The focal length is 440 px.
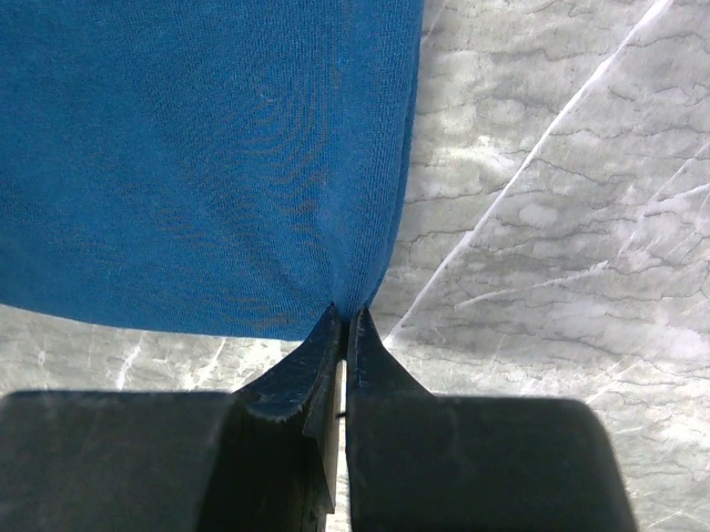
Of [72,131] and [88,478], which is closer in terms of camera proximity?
[88,478]

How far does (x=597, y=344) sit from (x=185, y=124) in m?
0.145

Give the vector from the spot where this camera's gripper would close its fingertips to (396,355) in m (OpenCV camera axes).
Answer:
(0.017, 0.015, 0.011)

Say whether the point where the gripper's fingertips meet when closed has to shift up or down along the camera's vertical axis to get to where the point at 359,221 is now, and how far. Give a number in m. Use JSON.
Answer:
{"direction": "up", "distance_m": 0.030}

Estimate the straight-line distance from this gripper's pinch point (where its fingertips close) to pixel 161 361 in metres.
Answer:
0.089

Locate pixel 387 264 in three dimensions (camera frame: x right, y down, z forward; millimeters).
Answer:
(7, 0, 137)

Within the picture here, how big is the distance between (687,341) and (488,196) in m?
0.083

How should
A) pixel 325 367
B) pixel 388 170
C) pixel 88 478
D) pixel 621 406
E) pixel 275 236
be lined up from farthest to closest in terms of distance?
pixel 621 406 → pixel 275 236 → pixel 388 170 → pixel 325 367 → pixel 88 478

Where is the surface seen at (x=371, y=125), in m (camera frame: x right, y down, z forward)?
(0.002, -0.034, 0.108)

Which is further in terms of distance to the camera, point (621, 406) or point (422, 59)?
point (621, 406)

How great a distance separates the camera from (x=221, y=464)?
0.033 meters

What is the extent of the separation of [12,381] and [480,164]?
0.233 meters

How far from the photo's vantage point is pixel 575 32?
0.099 meters

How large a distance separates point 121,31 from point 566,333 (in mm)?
156

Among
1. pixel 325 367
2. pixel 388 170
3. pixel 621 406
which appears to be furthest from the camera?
pixel 621 406

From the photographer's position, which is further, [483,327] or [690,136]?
[483,327]

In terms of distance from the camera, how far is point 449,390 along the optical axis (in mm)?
165

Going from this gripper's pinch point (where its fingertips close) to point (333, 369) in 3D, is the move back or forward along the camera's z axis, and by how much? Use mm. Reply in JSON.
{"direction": "back", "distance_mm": 54}

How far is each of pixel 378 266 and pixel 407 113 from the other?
0.148 ft

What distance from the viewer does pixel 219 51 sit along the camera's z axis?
0.356 feet

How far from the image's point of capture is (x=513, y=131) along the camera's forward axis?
113 millimetres

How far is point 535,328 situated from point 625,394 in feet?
0.147

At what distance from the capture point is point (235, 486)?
1.45 inches

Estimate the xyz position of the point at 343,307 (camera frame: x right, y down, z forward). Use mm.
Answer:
(-7, 14, 137)

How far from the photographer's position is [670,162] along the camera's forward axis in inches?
4.36

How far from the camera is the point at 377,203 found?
0.386 feet

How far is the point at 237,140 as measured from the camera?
12.0 cm
